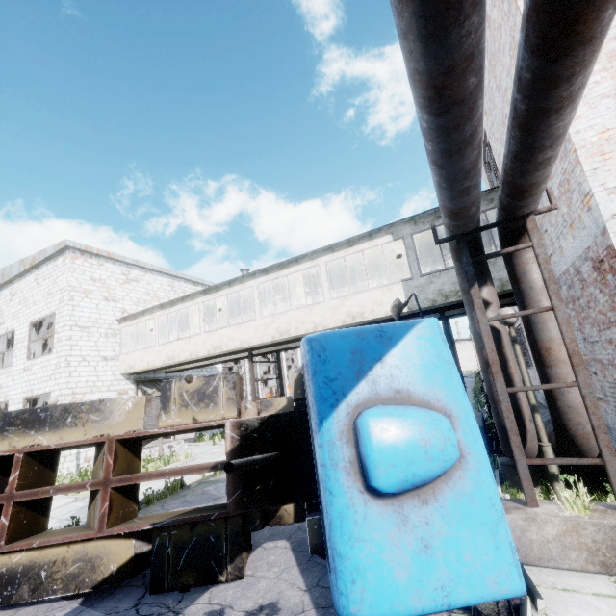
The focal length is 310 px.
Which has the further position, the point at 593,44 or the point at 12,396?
the point at 12,396

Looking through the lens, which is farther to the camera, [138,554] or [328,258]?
[328,258]

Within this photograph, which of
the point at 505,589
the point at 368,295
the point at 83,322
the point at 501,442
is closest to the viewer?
the point at 505,589

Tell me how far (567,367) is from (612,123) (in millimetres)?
3974

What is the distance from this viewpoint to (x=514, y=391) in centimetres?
459

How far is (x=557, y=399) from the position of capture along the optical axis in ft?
16.5

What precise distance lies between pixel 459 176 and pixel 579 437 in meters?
4.57

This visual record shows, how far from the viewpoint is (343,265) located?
1447 centimetres

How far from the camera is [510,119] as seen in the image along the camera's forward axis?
128 inches

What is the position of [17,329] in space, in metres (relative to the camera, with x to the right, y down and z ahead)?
(-16.47, 1.23, 17.48)

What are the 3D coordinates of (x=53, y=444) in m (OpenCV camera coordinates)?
(-4.23, 2.26, 5.11)

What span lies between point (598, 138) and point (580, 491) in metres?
5.36

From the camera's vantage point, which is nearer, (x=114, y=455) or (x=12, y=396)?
(x=114, y=455)

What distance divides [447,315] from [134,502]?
36.3 feet

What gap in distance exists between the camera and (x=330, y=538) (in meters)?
3.06

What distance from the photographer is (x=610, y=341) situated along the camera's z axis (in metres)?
5.66

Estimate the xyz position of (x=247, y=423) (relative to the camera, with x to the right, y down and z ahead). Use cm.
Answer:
(-105, 200, 536)

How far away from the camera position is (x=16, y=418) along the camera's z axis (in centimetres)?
548

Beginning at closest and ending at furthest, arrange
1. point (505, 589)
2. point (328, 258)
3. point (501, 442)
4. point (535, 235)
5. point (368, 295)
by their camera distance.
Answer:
point (505, 589), point (535, 235), point (501, 442), point (368, 295), point (328, 258)

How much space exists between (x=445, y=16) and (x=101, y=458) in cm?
704

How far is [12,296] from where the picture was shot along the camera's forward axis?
727 inches

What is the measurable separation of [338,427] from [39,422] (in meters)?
5.56

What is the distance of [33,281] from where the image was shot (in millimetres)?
17453
